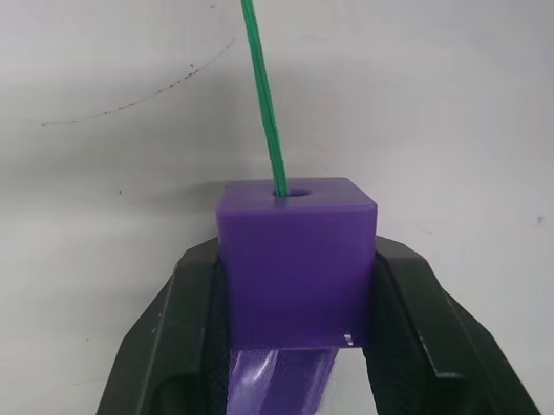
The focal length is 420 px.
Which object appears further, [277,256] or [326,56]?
[326,56]

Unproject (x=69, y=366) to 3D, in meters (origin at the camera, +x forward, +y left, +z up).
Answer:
(0.121, 0.063, -0.048)

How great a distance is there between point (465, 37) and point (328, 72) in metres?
0.035

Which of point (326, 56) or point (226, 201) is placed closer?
point (226, 201)

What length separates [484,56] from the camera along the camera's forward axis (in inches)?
4.21

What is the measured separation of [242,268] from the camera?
7.8 cm

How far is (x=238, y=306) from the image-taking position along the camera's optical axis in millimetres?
81

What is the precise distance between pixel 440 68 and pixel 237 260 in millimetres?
73

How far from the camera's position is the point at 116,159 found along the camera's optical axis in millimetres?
107

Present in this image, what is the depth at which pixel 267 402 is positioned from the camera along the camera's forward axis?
4.00 inches

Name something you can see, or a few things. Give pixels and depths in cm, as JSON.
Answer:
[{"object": "purple block", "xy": [296, 258], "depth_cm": 7.7}]

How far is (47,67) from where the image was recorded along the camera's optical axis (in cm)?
10.1

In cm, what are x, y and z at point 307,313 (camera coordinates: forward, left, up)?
(8.1, -0.6, -2.1)

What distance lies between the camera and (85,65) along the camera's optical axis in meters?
0.101

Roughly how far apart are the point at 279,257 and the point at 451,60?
70mm

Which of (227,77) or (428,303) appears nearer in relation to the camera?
(428,303)

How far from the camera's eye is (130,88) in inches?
4.05

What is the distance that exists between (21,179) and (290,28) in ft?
0.265
